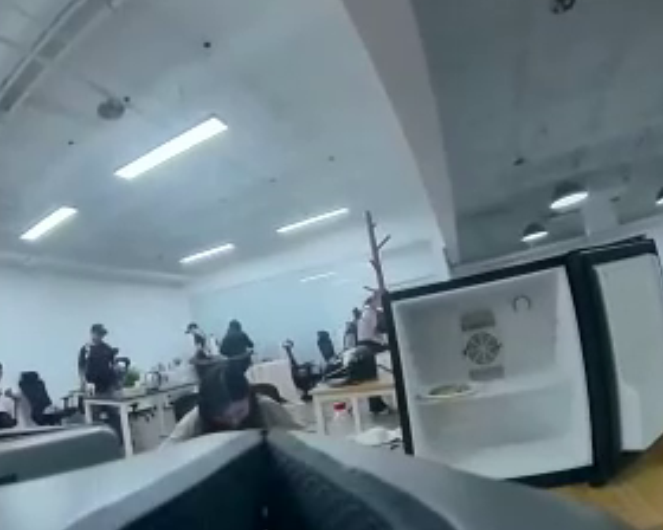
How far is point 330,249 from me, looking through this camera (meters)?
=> 5.570
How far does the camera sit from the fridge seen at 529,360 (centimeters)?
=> 83.9
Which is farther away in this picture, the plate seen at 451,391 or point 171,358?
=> point 171,358
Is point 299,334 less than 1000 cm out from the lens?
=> Yes
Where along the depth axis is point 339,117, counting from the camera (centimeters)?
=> 394.9
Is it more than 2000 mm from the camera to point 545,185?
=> Yes
